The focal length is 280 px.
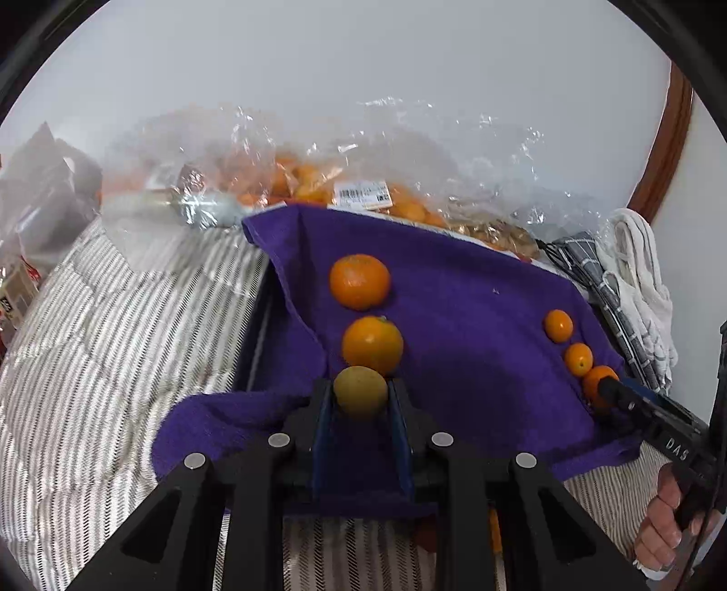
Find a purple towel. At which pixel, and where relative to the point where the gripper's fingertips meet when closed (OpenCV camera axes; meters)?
[472, 313], offset (0.095, -0.035, 0.092)

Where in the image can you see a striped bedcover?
(113, 318)

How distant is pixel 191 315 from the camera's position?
0.528ft

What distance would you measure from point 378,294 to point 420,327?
0.135 ft

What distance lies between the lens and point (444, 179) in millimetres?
286

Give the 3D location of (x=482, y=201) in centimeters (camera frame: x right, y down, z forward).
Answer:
(14.7, -13.6, 29.3)

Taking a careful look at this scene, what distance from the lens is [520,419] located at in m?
0.16

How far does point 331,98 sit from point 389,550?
406 millimetres

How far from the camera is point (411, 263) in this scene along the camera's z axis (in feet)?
0.77

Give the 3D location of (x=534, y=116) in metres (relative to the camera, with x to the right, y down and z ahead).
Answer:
(0.246, -0.278, 0.260)

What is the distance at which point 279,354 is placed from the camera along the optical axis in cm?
14.6

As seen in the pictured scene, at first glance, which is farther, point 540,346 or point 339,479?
point 540,346

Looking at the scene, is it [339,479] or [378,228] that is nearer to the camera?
[339,479]

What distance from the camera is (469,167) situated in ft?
0.94

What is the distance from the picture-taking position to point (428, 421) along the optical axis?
0.09m

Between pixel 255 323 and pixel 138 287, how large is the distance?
0.12 metres

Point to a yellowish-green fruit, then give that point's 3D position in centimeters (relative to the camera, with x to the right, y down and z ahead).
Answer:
[361, 392], at (0.0, 3.1, 10.8)

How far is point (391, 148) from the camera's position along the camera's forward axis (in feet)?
0.89

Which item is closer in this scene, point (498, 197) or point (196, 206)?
point (196, 206)

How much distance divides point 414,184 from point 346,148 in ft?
0.28
